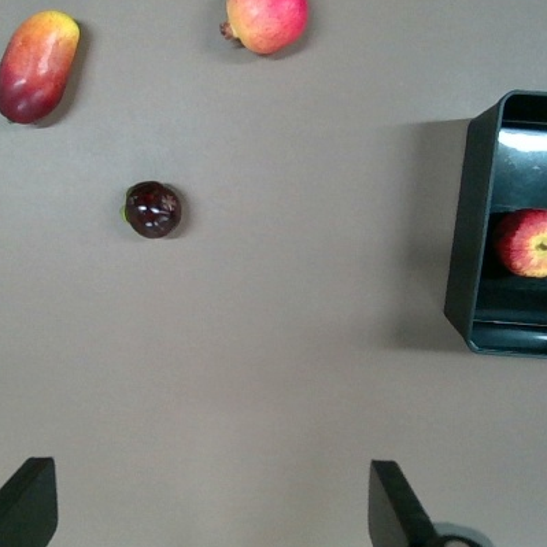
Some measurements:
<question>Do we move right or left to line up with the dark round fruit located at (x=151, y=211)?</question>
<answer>left</answer>
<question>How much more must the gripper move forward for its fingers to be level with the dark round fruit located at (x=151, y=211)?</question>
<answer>39.6 cm</answer>
